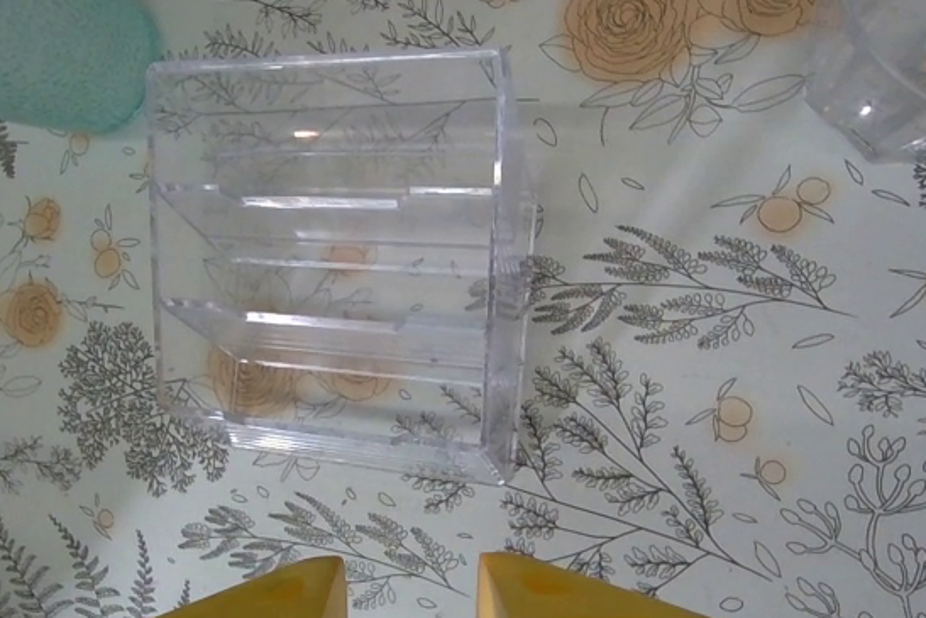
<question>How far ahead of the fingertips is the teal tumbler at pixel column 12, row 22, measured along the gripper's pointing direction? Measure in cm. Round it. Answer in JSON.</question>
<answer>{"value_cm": 14}</answer>
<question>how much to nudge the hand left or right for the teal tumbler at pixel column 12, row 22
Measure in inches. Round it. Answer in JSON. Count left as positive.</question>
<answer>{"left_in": 4}</answer>
